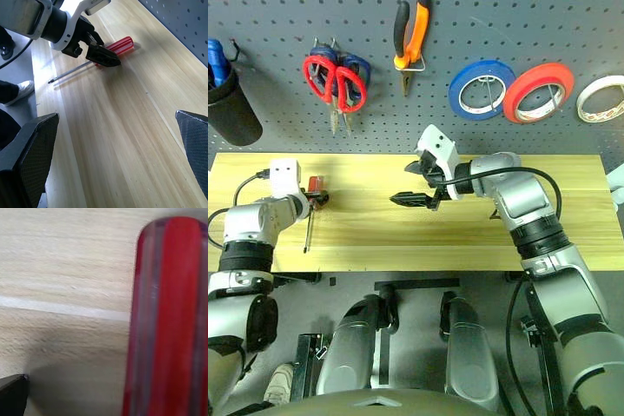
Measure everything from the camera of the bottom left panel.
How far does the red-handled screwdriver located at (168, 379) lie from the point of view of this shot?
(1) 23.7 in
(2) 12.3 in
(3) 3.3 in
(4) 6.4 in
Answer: (3) 3.3 in
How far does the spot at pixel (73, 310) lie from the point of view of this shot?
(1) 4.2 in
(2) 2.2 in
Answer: (1) 4.2 in
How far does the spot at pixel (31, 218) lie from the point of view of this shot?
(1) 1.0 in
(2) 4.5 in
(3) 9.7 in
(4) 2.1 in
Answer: (2) 4.5 in
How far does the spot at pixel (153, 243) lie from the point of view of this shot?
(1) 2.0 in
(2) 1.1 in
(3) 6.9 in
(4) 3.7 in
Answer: (4) 3.7 in
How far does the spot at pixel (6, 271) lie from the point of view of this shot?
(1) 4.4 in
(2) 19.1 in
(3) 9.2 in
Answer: (1) 4.4 in
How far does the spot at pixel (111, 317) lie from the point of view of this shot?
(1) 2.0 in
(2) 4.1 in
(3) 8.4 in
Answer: (2) 4.1 in
